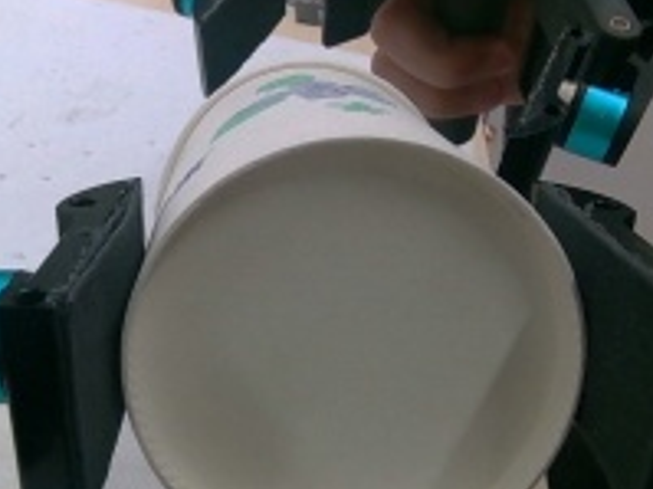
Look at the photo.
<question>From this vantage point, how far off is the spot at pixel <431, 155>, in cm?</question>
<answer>around 7.8 centimeters</answer>
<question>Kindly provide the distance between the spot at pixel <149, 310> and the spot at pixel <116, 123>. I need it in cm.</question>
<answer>around 30.4 centimeters</answer>
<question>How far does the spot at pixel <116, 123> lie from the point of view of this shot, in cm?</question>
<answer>around 36.1 centimeters</answer>
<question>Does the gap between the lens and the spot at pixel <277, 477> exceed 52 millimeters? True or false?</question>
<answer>true</answer>
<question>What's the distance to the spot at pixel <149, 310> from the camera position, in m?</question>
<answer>around 0.079 meters</answer>
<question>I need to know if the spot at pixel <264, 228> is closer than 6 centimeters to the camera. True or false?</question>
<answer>false</answer>
